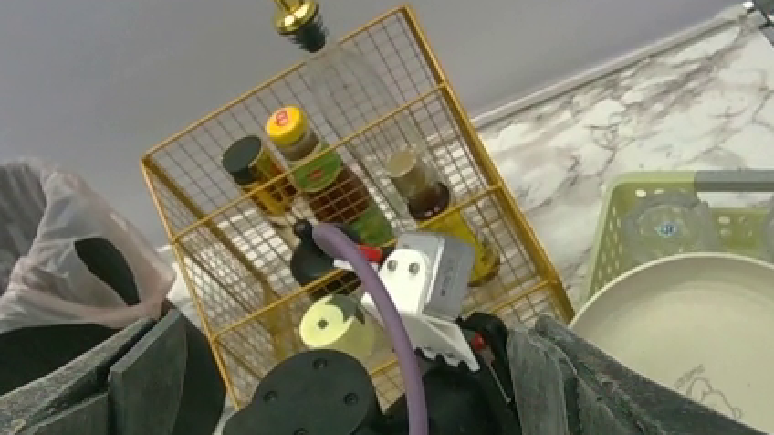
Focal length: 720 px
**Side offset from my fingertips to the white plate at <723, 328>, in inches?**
Right 9.0 in

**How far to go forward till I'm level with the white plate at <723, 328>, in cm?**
Around 16.9 cm

